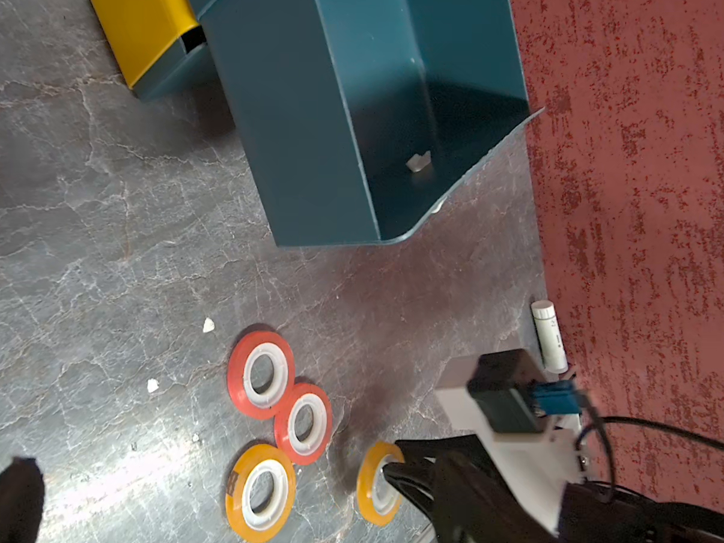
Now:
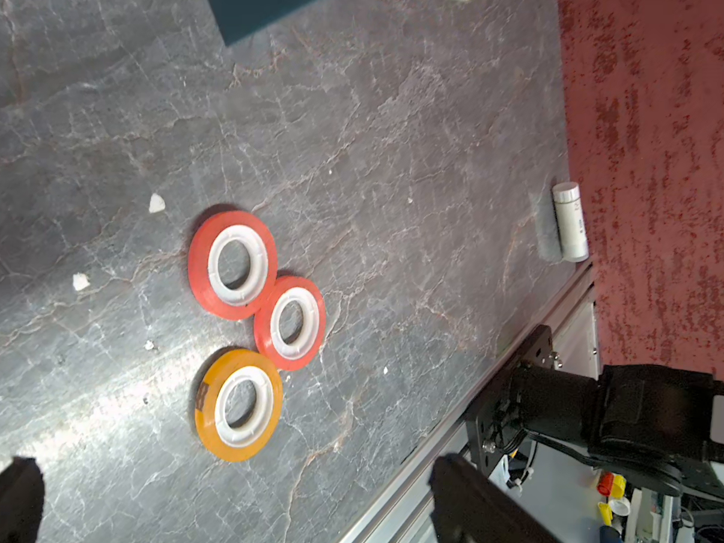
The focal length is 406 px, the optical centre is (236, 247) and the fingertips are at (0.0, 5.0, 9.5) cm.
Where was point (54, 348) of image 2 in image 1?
[130, 437]
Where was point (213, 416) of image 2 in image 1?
[240, 501]
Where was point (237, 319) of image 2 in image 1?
[262, 418]
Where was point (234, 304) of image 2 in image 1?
[261, 406]
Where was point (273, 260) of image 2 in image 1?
[291, 370]
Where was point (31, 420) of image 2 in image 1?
[110, 494]
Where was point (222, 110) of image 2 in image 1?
[258, 254]
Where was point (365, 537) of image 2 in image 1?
out of view
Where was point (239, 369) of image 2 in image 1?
[262, 461]
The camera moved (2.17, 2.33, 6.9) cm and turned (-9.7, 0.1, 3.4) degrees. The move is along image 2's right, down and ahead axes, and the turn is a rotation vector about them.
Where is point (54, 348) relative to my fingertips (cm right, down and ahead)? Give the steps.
Match in image 1: (130, 437)
Lens distortion: small
Without the rotation = (130, 437) rotated by (9.7, -0.1, -3.4) degrees = (145, 364)
Shift in x = 145 - 54 = 91 px
Pixels from centre = 145 - 236 = -91 px
Depth = (focal length * move right - pixels from centre * move ahead) / shift = (406 * 2.17 - (-91) * 6.9) / 91 = (881.02 - (-627.9)) / 91 = 1508.92 / 91 = 16.6 cm
Right of the camera ~ -7.4 cm
Down from the camera ~ 3.9 cm
Offset = (right, down, depth) - fingertips = (-7.4, 3.9, 16.6) - (0.0, 5.0, 9.5) = (-7.4, -1.1, 7.1) cm
If I closed now, would that point be between the fingertips? no
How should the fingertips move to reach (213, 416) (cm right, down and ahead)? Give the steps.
Match in image 1: (240, 501)
Lens distortion: small
Without the rotation = (240, 501) rotated by (9.7, -0.1, -3.4) degrees = (251, 413)
Shift in x = 251 - 213 = 38 px
Pixels from centre = 251 - 236 = 15 px
Depth = (focal length * move right - pixels from centre * move ahead) / shift = (406 * 2.17 - 15 * 6.9) / 38 = (881.02 - 103.5) / 38 = 777.52 / 38 = 20.5 cm
Right of the camera ~ -1.2 cm
Down from the camera ~ 8.0 cm
Offset = (right, down, depth) - fingertips = (-1.2, 8.0, 20.5) - (0.0, 5.0, 9.5) = (-1.2, 3.0, 11.0) cm
If I closed now, would that point be between the fingertips? no
